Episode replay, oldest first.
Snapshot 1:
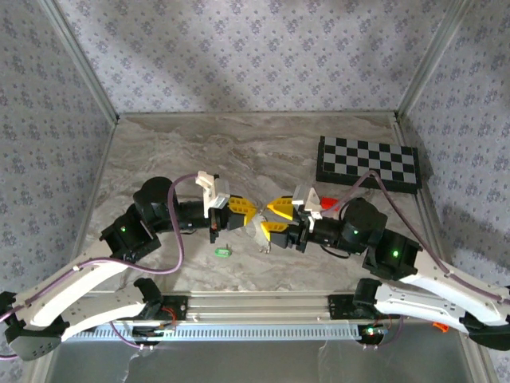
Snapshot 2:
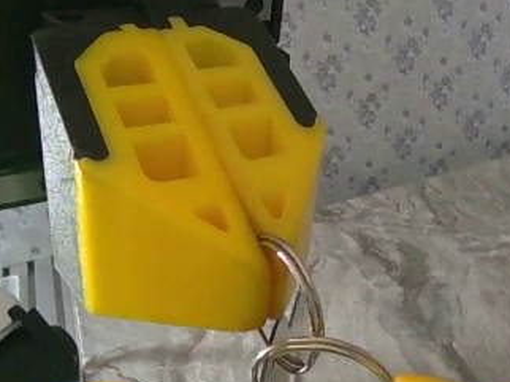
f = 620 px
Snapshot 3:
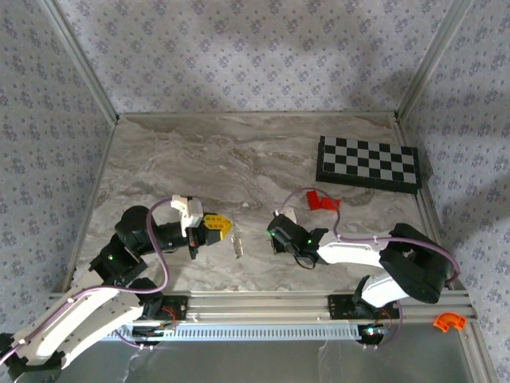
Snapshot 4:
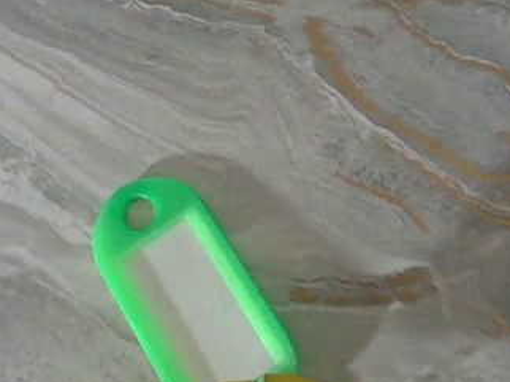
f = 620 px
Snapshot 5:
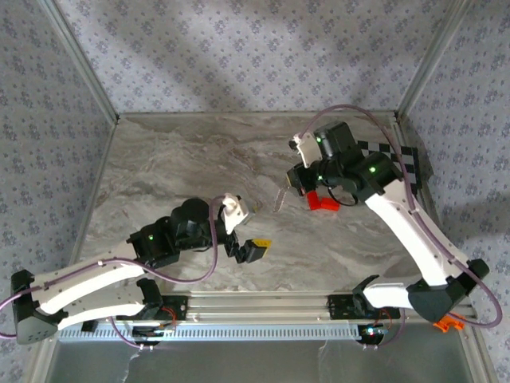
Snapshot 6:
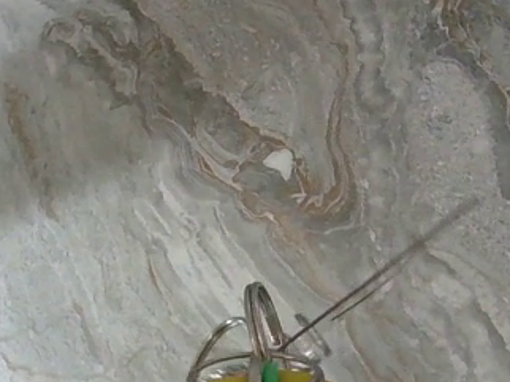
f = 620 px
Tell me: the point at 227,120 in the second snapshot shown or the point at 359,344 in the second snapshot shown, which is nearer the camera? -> point at 227,120 in the second snapshot shown
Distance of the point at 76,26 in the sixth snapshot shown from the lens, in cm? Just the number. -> 47.7
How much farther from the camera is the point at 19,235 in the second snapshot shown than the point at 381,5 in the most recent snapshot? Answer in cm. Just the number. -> 32.7
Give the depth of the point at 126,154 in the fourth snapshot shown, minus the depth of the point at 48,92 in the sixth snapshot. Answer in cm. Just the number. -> -35.0
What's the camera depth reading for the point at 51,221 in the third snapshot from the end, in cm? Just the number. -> 11.6
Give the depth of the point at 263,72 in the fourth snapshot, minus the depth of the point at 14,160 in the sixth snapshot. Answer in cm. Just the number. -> -34.3
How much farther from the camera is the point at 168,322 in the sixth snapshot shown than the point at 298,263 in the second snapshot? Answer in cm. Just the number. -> 29.5
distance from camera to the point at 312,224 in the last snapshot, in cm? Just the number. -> 39.6
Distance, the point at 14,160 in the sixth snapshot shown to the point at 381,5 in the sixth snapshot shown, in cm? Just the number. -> 28.7
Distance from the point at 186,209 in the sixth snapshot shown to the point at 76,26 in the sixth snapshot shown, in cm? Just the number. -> 17.8
